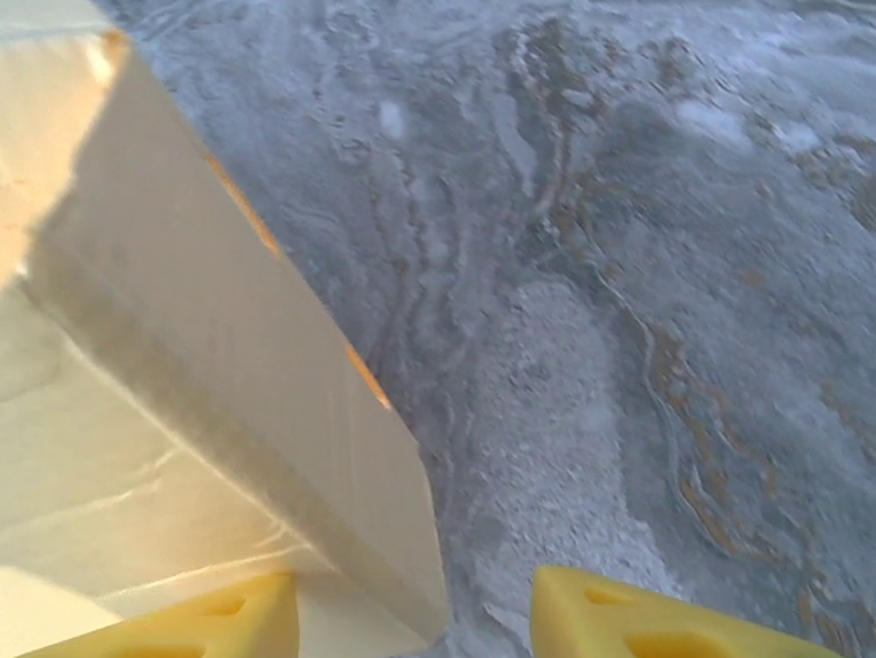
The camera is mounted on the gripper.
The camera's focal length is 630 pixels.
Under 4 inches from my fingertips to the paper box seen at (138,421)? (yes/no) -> yes
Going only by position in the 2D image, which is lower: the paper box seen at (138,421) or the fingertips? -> the fingertips
